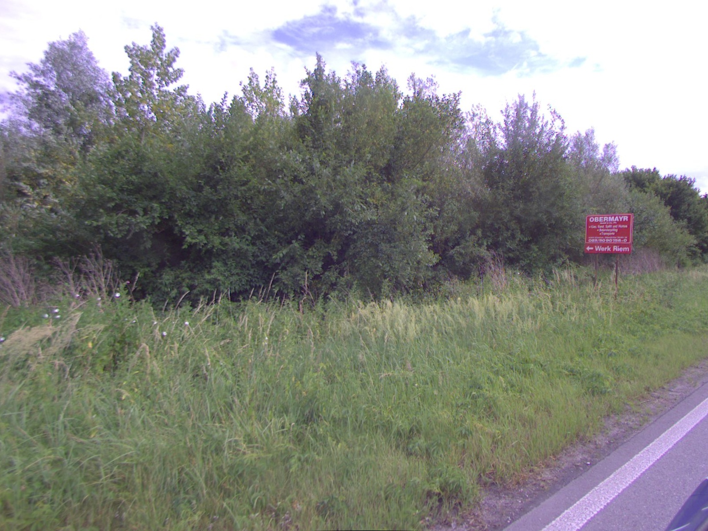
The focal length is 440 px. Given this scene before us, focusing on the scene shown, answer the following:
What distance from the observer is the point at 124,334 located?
5.90 meters

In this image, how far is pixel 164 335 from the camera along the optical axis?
235 inches

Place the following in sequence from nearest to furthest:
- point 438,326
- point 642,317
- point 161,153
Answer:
point 438,326, point 642,317, point 161,153

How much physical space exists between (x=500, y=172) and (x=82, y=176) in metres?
14.0

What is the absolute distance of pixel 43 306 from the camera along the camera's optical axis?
7102 mm

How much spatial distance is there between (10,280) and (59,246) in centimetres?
165

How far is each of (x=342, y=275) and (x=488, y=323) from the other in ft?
14.1

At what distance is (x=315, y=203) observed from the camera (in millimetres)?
10009

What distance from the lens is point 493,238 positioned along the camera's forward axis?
16.1 meters

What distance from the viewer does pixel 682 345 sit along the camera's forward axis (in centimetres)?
681

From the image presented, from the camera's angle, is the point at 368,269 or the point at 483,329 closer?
the point at 483,329

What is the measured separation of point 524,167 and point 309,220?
944cm

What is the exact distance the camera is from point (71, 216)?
10.3 m

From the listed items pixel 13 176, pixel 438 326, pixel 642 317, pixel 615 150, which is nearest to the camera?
pixel 438 326

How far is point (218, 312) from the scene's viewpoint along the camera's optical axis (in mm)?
8272

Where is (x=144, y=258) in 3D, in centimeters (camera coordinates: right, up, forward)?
(-513, 17, 1092)

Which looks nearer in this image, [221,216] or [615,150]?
[221,216]

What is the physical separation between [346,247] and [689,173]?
40.1 metres

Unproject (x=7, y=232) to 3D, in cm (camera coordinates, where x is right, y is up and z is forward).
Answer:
(-796, 74, 1036)

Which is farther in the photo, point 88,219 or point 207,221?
point 207,221

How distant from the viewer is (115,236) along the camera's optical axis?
1165 cm

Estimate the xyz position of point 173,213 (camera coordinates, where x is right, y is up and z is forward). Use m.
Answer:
(-4.25, 1.17, 10.49)

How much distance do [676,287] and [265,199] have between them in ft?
39.9
